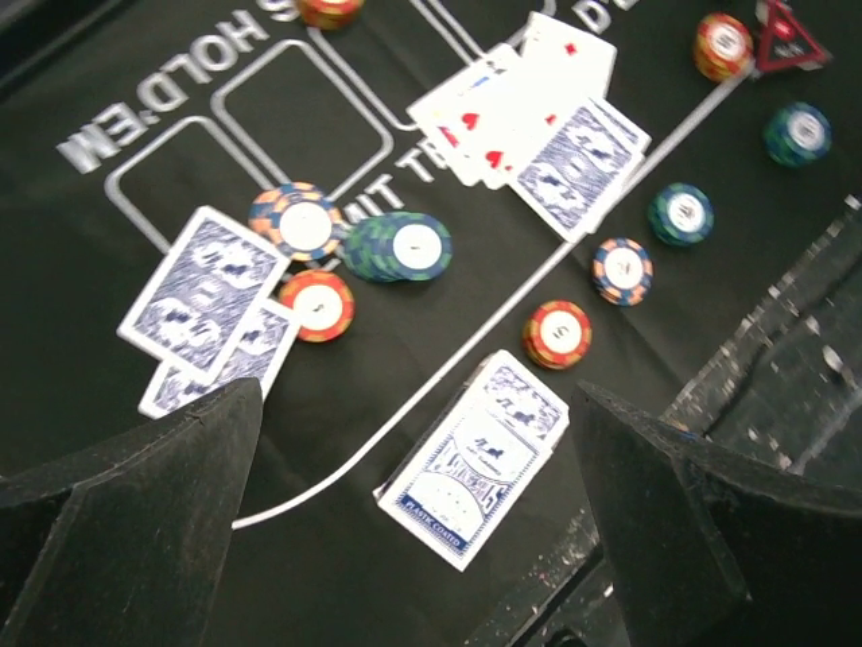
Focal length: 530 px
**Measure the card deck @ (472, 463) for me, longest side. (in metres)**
I'd guess 0.119 metres.

